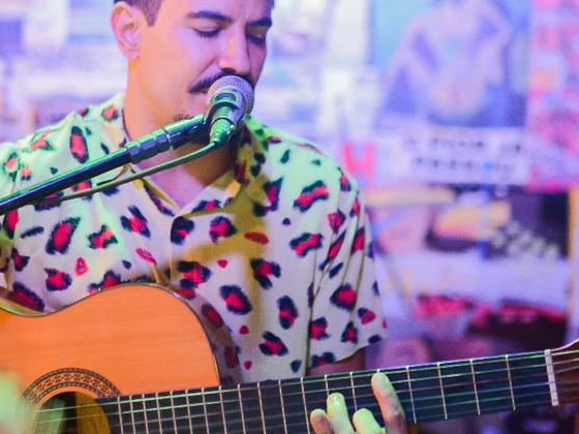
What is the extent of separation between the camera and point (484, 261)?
2.71m

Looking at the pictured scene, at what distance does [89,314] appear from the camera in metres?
1.56

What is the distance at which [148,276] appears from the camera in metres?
1.72

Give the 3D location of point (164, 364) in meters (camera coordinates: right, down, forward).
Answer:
(-0.19, 0.22, 1.53)

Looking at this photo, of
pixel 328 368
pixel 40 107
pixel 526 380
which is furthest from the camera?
pixel 40 107

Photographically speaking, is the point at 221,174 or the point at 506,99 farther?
the point at 506,99

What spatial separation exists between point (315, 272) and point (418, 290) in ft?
3.33

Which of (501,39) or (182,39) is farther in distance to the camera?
(501,39)

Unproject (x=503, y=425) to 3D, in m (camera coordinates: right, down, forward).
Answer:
(0.56, 0.55, 2.76)

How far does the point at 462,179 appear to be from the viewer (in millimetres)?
2685

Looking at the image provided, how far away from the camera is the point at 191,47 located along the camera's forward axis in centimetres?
164

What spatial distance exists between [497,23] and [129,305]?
4.88 feet

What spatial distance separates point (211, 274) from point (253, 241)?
9 cm

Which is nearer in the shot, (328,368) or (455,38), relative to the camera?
(328,368)

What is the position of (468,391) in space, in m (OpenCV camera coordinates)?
(0.25, 0.25, 1.47)

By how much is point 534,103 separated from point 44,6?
1.29 m

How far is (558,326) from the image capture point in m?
2.73

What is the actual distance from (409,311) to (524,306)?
30 cm

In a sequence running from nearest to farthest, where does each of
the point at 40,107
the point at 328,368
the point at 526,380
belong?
1. the point at 526,380
2. the point at 328,368
3. the point at 40,107

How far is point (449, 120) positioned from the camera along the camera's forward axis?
8.78 feet

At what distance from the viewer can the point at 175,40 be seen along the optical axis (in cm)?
165

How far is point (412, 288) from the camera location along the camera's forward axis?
2.72m

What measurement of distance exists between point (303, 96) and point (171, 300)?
121cm
